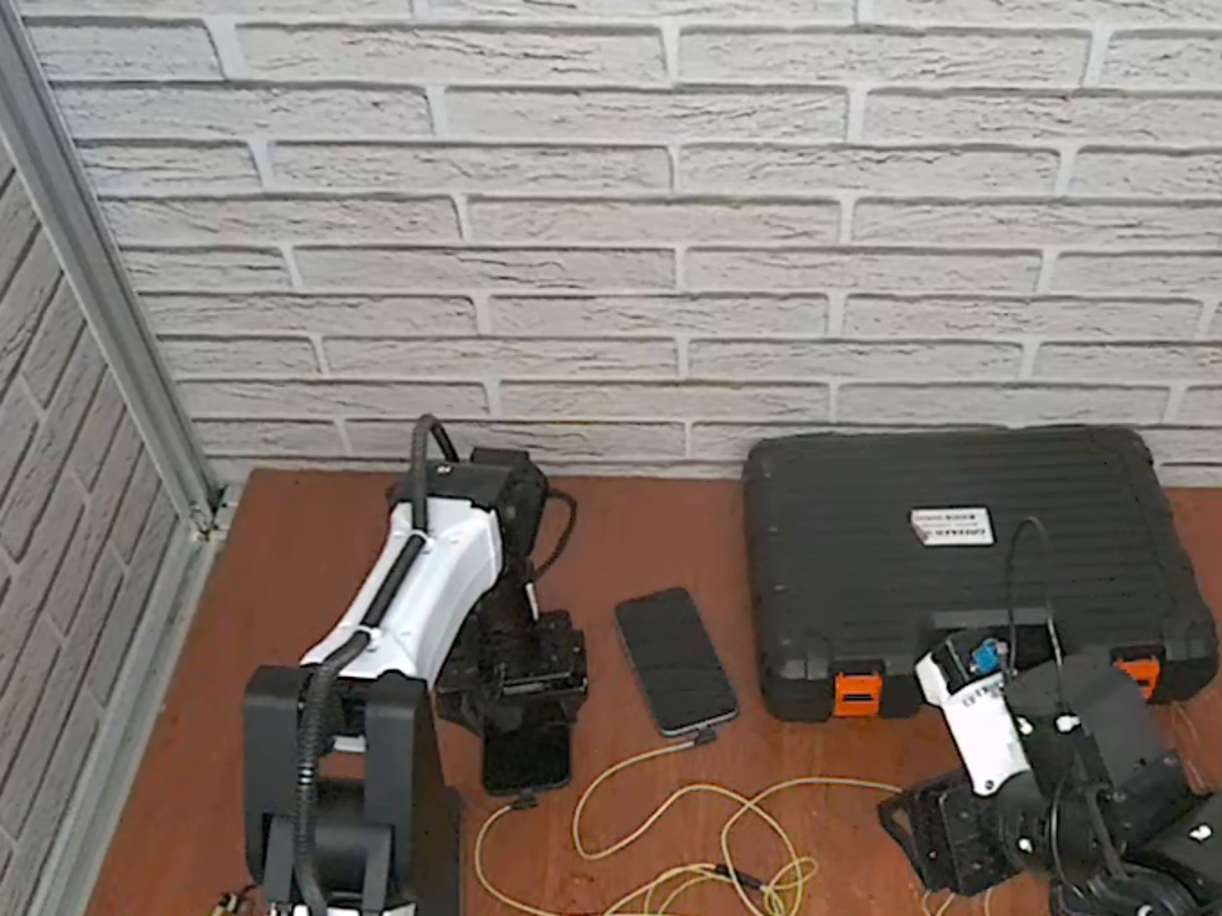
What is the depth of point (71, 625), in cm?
105.2
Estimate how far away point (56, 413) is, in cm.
102.8
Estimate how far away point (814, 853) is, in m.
1.00
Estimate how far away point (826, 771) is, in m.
1.05
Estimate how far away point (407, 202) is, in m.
1.04
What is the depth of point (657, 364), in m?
1.16
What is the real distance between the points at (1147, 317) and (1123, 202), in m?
0.12
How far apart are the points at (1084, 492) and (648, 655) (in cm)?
41.4
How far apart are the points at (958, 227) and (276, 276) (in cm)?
56.6
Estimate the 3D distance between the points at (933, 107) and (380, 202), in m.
0.44
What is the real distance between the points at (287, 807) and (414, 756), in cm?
7.5
